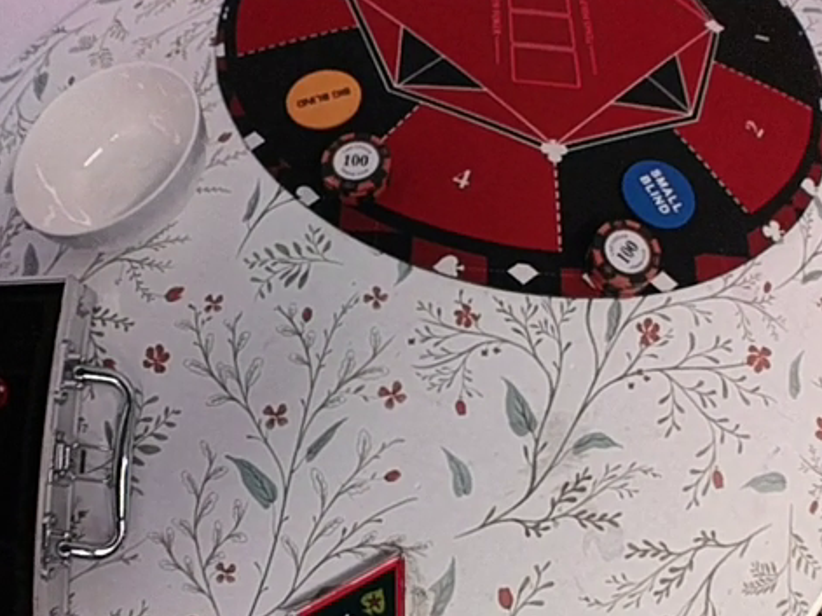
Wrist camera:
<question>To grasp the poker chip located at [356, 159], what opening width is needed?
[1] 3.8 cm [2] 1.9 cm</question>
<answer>1</answer>
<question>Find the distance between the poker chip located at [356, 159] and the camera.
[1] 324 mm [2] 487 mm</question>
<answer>1</answer>
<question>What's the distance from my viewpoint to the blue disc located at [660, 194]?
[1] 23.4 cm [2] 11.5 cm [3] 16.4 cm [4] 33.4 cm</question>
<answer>4</answer>
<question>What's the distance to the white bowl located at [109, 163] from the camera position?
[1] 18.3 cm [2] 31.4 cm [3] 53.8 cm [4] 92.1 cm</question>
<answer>2</answer>
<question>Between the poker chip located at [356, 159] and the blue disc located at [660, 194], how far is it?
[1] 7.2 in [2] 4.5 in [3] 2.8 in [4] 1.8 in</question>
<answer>1</answer>
